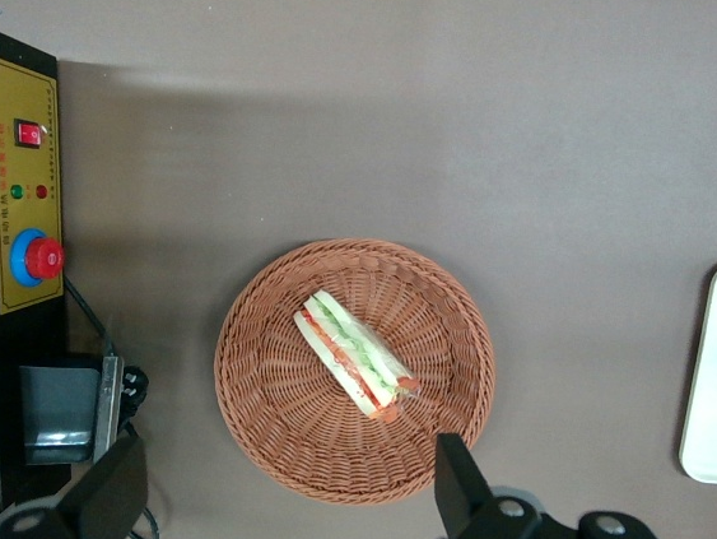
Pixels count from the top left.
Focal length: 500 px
i need the depth for the point at (x=214, y=516)
Use metres. Roughly is fine. roughly 0.60 metres
Compute the depth of the point at (x=507, y=116) in camera coordinates. Use metres. Roughly is fine. roughly 0.52 metres
camera to the point at (x=47, y=384) distance pls
Use metres. Roughly is fine. roughly 0.50 metres
From the viewpoint of this shot, is the point at (x=208, y=153) under 1 metre away? yes
What's the depth to the point at (x=96, y=175) in metres? Roughly is fine. roughly 0.54 metres
depth of the point at (x=355, y=15)
Use metres. Roughly is fine. roughly 0.51 metres
What's the depth to the point at (x=251, y=38) in metres? Roughly is fine. roughly 0.52 metres
